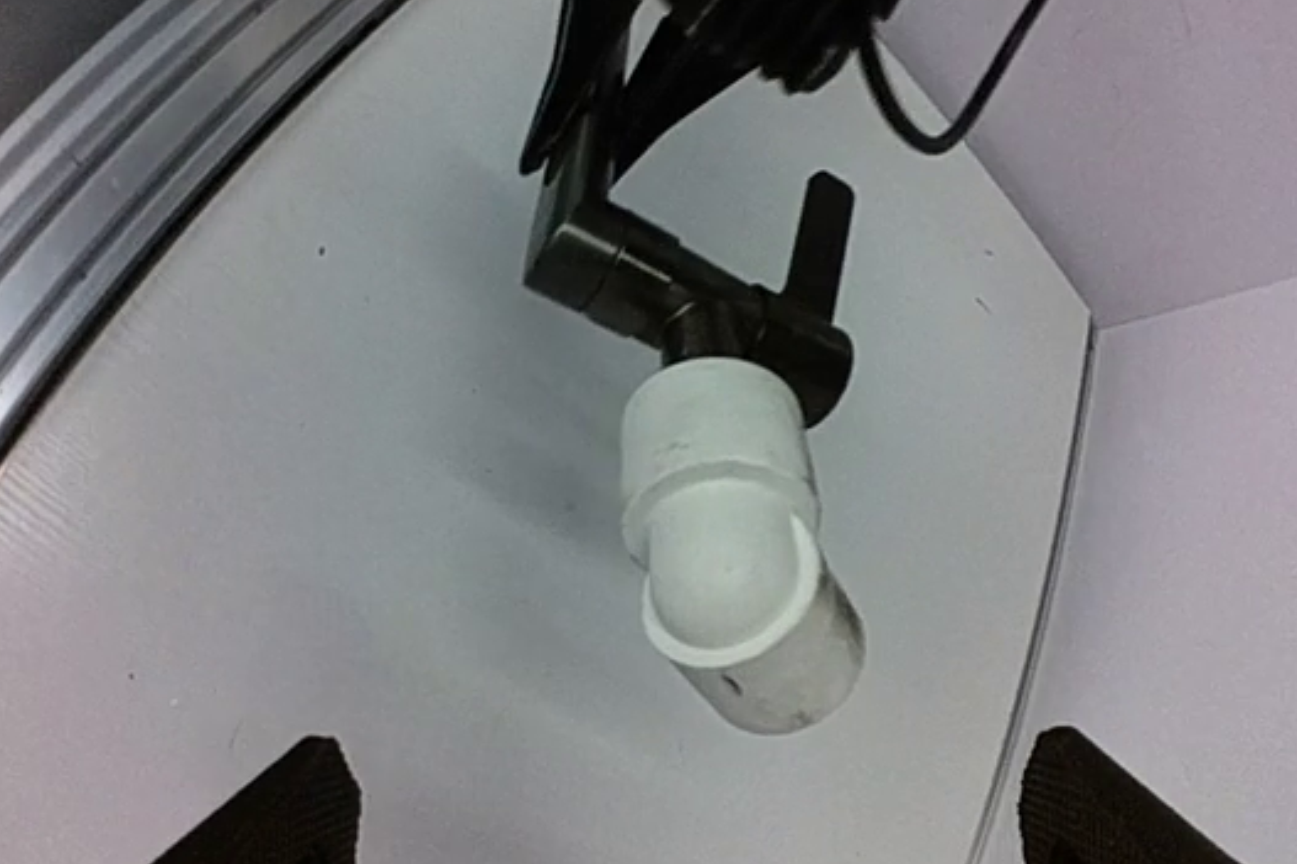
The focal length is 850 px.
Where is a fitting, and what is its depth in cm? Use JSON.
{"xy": [734, 552], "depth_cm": 13.0}
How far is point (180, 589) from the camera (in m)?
0.316
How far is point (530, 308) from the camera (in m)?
0.457
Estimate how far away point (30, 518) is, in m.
0.281
